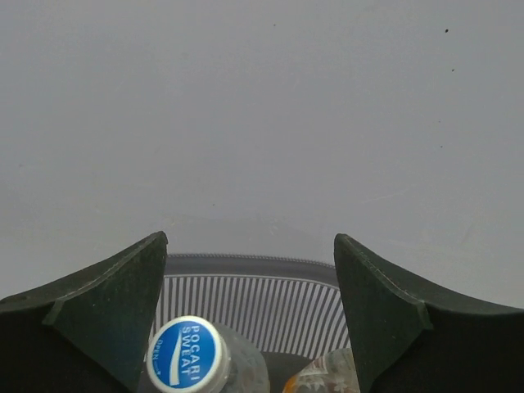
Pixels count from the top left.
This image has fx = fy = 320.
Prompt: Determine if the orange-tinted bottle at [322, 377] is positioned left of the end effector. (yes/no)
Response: No.

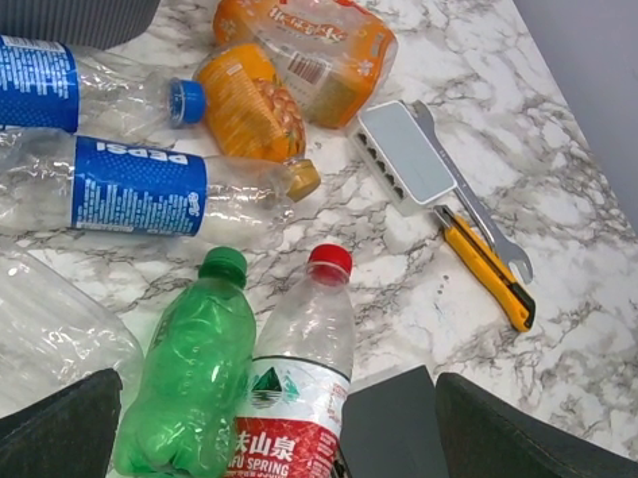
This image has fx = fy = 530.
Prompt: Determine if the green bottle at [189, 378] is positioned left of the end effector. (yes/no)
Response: Yes.

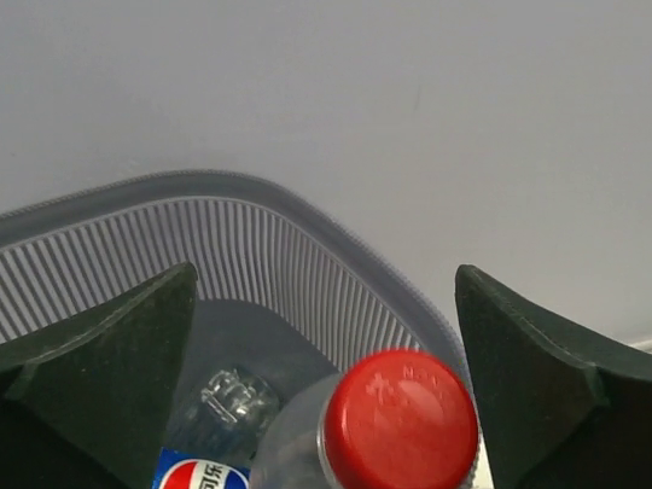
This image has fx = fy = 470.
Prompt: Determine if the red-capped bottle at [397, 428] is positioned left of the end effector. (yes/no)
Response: No.

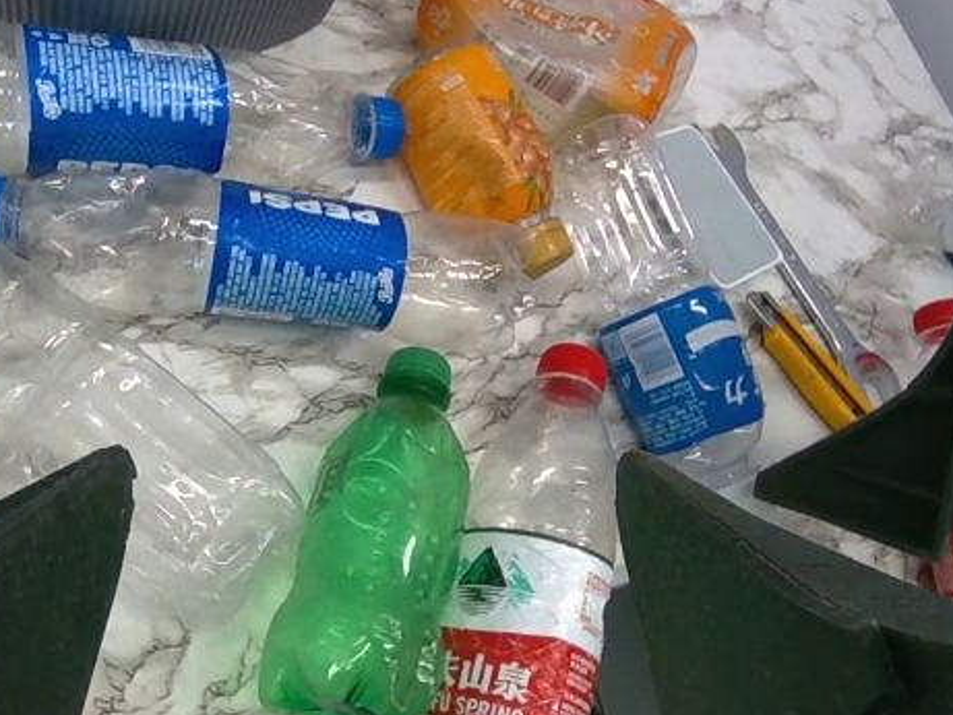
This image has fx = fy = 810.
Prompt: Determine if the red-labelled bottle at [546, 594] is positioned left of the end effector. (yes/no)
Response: No.

